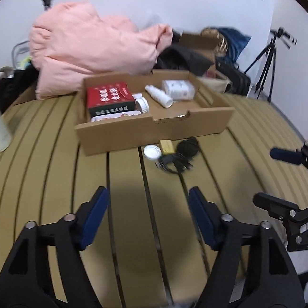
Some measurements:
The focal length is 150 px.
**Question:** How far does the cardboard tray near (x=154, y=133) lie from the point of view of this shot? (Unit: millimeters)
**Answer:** 251 mm

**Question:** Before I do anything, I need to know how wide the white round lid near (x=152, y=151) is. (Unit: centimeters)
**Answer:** 3 cm

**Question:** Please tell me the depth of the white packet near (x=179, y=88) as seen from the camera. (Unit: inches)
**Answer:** 14 in

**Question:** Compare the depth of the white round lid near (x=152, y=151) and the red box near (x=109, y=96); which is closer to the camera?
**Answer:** the white round lid

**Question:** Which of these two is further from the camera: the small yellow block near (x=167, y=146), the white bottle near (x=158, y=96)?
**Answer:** the white bottle

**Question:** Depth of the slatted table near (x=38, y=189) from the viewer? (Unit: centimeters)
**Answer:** 19 cm

